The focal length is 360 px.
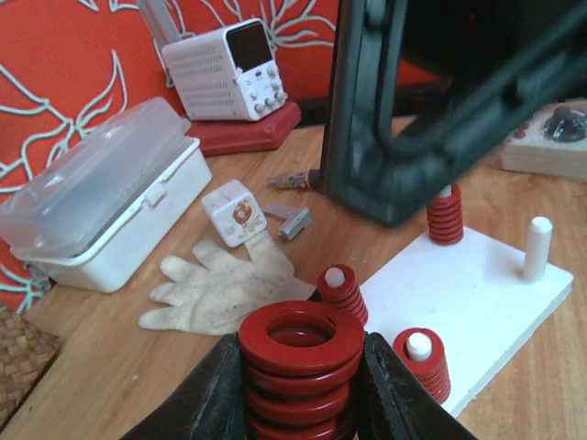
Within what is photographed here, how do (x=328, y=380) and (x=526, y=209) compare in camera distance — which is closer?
(x=328, y=380)

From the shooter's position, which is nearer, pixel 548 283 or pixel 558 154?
pixel 548 283

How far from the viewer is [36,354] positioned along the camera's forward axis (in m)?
0.367

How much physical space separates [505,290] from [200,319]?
0.912 feet

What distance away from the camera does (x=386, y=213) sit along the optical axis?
7.6 cm

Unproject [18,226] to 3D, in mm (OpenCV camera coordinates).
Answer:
(-325, 3, 408)

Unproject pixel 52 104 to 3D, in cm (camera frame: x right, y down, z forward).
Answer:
(-38.5, -18.6, 55.0)

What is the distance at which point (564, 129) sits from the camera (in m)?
0.342

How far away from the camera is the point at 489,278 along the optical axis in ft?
0.938

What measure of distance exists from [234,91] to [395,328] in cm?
46.1

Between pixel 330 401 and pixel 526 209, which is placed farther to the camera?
pixel 526 209

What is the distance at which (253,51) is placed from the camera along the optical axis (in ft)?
1.873

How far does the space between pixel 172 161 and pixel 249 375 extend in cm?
49.4

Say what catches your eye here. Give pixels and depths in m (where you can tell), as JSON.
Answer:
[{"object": "plate", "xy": [486, 293], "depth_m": 0.277}, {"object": "large spring", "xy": [302, 342]}]

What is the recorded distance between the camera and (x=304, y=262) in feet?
1.274

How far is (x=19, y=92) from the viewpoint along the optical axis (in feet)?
1.680

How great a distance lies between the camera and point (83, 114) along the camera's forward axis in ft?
1.931

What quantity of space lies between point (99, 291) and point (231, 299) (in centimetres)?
21.6
